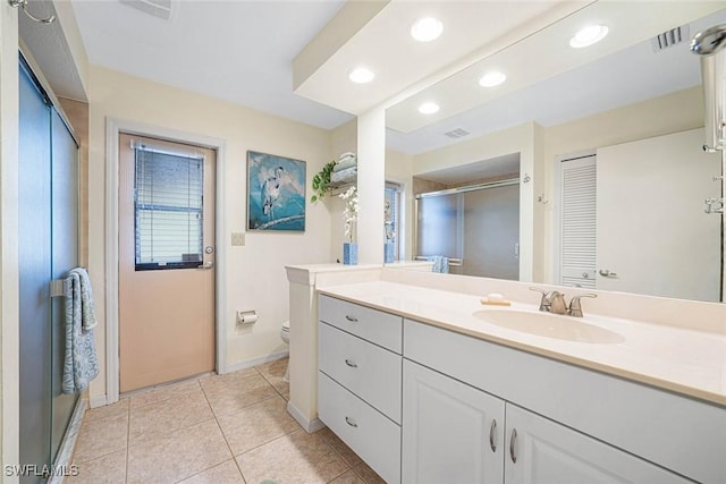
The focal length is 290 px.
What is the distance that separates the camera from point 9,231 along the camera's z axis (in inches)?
31.3

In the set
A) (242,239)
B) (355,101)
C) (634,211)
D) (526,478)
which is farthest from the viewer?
(242,239)

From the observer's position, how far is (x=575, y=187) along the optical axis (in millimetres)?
1208

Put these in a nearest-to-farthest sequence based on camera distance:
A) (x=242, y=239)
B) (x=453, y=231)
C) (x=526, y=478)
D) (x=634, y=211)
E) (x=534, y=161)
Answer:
(x=526, y=478), (x=634, y=211), (x=534, y=161), (x=453, y=231), (x=242, y=239)

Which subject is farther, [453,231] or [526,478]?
[453,231]

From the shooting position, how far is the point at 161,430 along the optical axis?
1.69 m

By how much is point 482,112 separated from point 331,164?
168 centimetres

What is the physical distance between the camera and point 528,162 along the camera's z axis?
1362 mm

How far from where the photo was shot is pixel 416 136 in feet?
6.19

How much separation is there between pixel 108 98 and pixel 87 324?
153cm

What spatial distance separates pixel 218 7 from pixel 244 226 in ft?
5.01

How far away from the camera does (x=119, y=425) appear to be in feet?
5.69

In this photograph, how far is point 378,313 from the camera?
4.07 feet

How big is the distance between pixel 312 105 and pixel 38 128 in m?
1.78

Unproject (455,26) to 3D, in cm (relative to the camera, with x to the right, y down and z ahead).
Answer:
(43, -101, 134)

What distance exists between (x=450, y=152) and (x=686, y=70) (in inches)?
36.5

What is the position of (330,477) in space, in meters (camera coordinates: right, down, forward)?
(-0.15, 1.12, 1.35)

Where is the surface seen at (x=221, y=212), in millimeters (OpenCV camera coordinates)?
(-1181, -247, 2385)

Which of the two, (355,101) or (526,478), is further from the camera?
(355,101)

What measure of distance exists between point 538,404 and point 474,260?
2.87ft

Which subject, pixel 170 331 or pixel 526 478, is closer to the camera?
pixel 526 478

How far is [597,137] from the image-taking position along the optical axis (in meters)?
1.16

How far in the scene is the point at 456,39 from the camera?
55.7 inches
